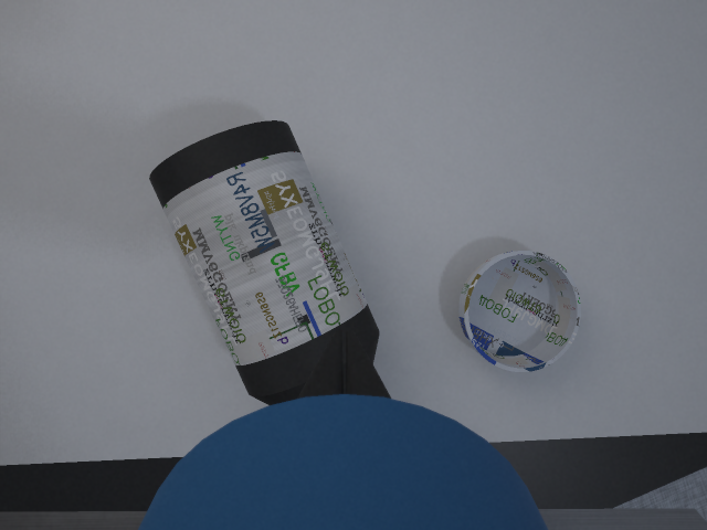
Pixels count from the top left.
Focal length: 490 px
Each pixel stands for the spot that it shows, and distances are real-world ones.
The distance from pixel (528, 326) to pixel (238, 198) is 18 cm.
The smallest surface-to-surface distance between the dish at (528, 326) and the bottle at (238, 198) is 5 cm.
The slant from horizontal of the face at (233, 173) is 5 degrees.
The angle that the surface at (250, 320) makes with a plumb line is 62 degrees.
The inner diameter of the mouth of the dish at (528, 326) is 6 cm.
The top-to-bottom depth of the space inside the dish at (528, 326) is 2 cm.
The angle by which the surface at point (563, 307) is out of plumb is 11 degrees.
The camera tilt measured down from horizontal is 84 degrees.
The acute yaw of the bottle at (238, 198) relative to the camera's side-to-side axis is 66 degrees.
